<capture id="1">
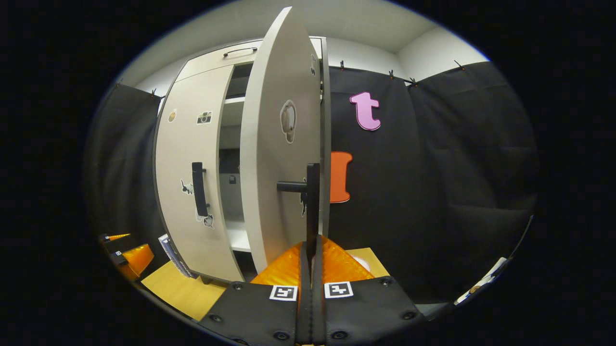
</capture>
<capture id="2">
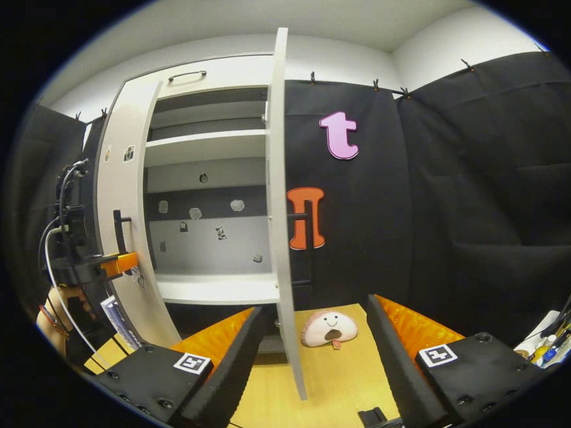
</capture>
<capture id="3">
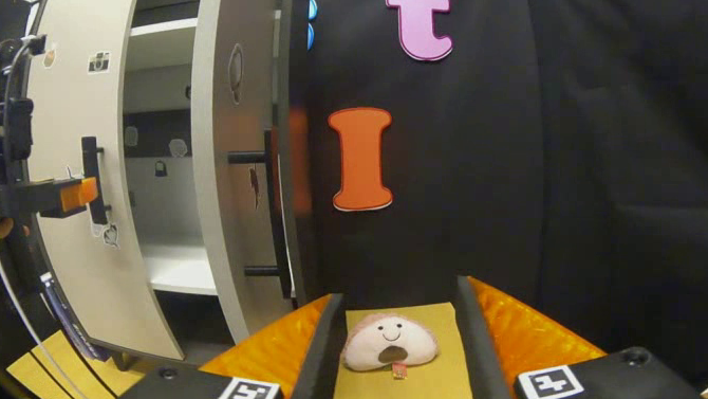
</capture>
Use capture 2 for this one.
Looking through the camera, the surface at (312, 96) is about 464 mm away.
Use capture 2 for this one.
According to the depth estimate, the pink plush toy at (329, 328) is 339 mm from the camera.
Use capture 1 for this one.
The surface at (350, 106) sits 404 mm from the camera.
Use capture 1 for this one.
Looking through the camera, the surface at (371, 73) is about 397 mm away.
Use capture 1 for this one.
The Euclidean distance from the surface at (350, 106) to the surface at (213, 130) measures 382 mm.
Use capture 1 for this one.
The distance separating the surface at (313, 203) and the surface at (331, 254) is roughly 46 mm.
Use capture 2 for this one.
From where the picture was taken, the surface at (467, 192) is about 357 mm away.
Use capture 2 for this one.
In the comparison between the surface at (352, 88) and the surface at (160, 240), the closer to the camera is the surface at (160, 240).
